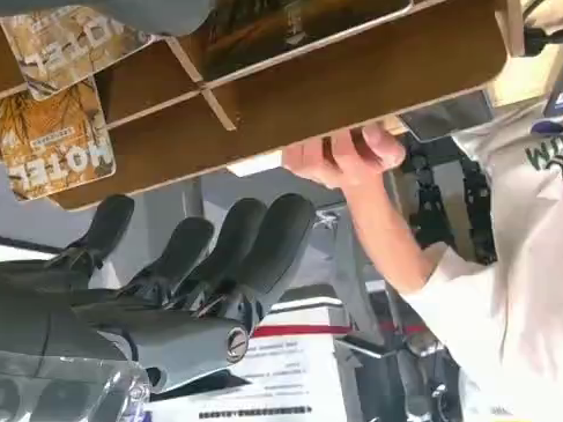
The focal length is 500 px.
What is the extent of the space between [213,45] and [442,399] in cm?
201.3

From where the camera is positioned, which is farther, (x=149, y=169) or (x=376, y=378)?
(x=376, y=378)

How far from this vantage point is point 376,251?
697mm

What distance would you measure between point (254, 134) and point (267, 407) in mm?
6215

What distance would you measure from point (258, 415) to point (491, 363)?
5.633 m

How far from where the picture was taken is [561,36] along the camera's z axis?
40.7cm

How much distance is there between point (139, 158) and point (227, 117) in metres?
0.055

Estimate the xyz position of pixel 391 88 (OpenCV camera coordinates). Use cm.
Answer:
(3.9, -4.5, 18.9)

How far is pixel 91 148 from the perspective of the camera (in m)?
0.193

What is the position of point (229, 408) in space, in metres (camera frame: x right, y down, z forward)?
(-0.638, 2.353, 5.978)

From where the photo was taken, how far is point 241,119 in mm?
206

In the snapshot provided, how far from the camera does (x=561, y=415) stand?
0.750 metres

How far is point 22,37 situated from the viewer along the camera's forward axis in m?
0.163

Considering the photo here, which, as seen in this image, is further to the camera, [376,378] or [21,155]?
[376,378]

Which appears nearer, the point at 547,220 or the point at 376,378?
the point at 547,220

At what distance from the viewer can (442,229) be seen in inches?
86.15

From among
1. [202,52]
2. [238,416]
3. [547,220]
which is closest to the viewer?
[202,52]

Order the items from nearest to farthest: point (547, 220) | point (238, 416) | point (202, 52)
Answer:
point (202, 52)
point (547, 220)
point (238, 416)

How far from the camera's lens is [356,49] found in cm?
19.6

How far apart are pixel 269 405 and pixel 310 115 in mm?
6218

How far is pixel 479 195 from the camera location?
213.4 centimetres

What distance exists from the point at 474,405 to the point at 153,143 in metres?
1.860

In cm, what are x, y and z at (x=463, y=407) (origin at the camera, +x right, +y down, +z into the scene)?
(60.4, 66.7, 181.5)
